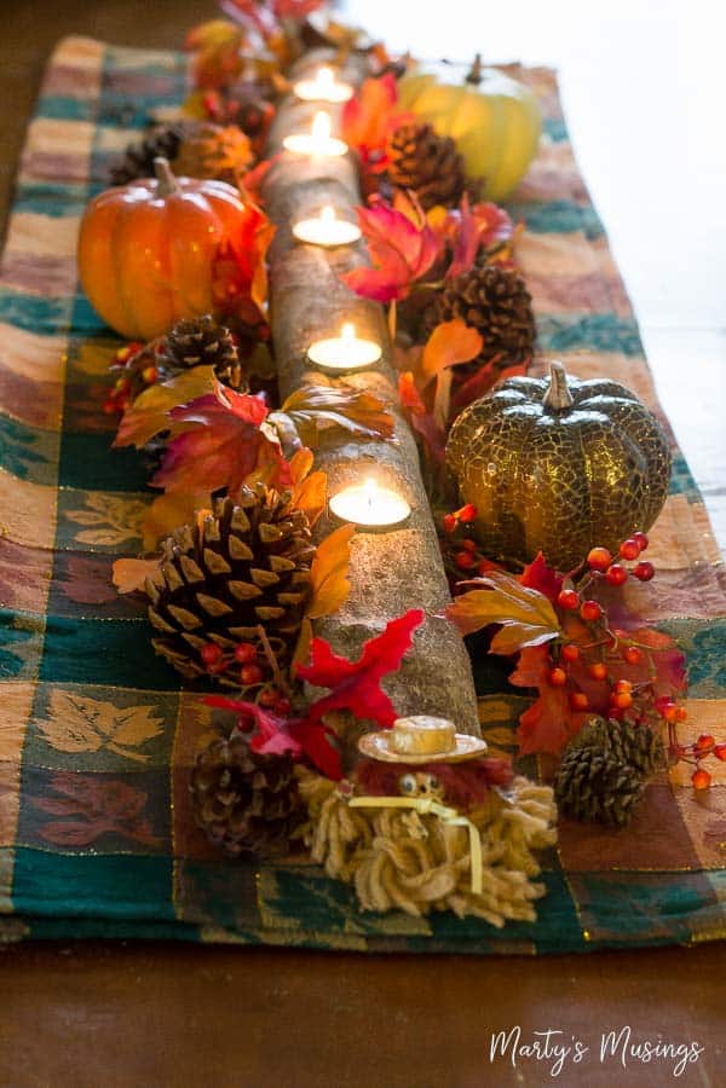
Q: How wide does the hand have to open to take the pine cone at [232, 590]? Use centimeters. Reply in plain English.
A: That'd be about 6.4 centimetres.
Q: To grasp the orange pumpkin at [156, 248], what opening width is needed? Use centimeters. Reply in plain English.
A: About 10.0 centimetres across.
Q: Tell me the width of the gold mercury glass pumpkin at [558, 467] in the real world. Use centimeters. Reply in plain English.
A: About 10.3 centimetres.
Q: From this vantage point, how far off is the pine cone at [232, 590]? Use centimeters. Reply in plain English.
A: 89.9 centimetres or so.
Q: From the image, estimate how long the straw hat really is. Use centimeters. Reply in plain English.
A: That's around 5.0 centimetres.
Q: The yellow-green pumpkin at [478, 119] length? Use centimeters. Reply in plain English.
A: 9.7 centimetres or so.
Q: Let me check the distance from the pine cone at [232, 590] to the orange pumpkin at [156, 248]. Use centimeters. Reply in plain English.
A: 33.0 centimetres
